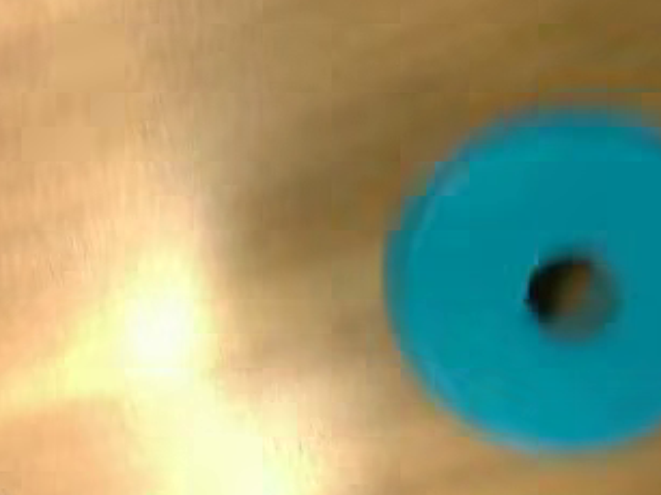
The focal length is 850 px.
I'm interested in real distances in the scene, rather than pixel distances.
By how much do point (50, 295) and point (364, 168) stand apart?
6.6 cm

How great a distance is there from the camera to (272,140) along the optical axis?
159 millimetres

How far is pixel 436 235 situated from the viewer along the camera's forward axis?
14.0 centimetres

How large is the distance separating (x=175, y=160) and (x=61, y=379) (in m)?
0.050

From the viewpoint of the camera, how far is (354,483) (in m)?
0.169

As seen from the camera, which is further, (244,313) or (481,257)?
(244,313)

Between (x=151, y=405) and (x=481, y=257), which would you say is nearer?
(x=481, y=257)

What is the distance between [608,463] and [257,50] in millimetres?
105

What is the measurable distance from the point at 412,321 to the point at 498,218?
2.3cm

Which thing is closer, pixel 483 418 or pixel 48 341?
pixel 483 418

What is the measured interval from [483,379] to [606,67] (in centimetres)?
6.1

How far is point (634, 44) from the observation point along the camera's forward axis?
0.492 feet

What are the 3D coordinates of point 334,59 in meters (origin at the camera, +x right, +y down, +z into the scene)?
(0.001, -0.034, 0.155)

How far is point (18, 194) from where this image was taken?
0.541 ft

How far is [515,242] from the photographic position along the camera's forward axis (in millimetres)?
138

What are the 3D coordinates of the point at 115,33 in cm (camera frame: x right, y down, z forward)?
(-3.9, -3.9, 15.8)

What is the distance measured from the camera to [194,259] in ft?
0.538

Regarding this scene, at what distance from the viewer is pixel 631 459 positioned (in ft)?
0.536

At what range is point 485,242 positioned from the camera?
5.46 inches

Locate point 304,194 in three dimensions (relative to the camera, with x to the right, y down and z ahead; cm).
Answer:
(-0.5, -1.0, 16.0)

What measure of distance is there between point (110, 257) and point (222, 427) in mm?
40
